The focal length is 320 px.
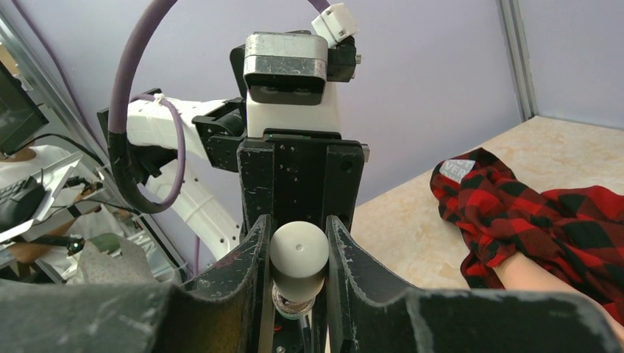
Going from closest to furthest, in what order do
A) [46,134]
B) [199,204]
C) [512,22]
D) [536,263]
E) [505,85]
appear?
[536,263], [199,204], [46,134], [512,22], [505,85]

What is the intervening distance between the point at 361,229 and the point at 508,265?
350mm

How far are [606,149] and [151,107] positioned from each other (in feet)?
2.564

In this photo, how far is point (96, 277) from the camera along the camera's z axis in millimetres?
665

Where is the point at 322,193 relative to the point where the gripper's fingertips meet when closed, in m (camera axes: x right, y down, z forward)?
(0.011, -0.011, 0.056)

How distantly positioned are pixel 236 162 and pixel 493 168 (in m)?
0.512

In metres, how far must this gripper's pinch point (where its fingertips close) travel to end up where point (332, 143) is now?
0.060

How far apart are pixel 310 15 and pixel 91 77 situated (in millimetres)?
496

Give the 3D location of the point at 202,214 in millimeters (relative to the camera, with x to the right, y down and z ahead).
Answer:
(-171, 56, 497)

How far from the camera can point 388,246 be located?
625 mm

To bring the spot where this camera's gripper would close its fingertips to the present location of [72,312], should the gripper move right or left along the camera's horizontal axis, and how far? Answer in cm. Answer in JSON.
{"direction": "left", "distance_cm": 2.0}

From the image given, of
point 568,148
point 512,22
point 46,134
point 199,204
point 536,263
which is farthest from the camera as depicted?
point 512,22

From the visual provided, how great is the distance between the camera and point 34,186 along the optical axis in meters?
0.623

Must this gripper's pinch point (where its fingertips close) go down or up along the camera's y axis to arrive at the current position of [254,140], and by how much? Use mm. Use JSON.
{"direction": "up", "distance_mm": 43}

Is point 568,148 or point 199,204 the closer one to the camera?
point 199,204

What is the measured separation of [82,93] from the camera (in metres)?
0.688

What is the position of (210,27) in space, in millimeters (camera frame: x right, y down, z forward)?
(-220, -327, 685)

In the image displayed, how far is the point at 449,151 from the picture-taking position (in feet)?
2.872

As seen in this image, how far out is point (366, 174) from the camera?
2.814 ft

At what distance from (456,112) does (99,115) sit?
0.794 m

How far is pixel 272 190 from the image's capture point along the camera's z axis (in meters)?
0.188

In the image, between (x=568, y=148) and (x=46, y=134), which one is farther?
(x=46, y=134)

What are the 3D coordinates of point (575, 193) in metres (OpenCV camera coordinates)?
(0.356, 0.020, 0.425)

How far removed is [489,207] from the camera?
48.1 centimetres

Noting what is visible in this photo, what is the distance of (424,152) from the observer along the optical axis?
2.833 ft

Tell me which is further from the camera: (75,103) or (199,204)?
(75,103)

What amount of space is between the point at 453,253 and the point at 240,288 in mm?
544
